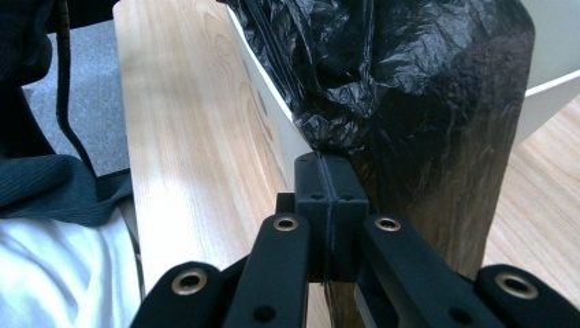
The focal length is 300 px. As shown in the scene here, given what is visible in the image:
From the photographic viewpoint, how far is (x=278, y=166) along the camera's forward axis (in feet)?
0.85

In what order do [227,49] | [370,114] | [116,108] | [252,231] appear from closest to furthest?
[370,114] < [252,231] < [227,49] < [116,108]

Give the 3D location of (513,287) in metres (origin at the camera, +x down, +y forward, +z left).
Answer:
(0.024, 0.057, -0.044)

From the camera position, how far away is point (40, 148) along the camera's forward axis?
0.36 metres

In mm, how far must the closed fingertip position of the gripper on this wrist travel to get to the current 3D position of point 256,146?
170

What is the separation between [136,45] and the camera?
0.37 m

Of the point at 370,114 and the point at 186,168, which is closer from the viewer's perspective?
the point at 370,114

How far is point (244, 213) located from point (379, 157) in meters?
0.16

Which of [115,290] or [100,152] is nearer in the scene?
[115,290]

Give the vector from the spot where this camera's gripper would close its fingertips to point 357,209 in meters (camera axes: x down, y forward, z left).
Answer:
(0.004, -0.033, -0.009)

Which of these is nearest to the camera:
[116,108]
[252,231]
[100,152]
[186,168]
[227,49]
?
[252,231]

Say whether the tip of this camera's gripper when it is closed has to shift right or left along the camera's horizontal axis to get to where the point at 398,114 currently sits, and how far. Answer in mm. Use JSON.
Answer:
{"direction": "right", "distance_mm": 27}

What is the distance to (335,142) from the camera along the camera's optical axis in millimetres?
103

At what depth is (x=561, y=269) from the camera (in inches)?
8.07

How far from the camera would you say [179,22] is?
1.289ft

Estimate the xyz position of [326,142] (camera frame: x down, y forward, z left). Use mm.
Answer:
(-8, 104, -13)

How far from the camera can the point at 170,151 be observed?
27.9 centimetres

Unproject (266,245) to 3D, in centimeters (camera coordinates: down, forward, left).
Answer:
(1.8, 6.7, 0.5)

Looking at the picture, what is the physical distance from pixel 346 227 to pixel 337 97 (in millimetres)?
45

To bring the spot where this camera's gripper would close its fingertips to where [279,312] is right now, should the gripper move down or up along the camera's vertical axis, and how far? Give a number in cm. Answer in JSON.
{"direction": "down", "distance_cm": 1.6}

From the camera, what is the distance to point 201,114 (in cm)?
30.2

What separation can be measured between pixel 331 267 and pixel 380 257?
0.070ft

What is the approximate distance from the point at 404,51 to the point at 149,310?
10.7 cm

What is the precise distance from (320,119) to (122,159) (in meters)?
1.10

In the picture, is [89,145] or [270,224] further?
[89,145]

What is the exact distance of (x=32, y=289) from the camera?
0.799ft

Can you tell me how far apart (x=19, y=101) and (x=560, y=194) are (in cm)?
54.0
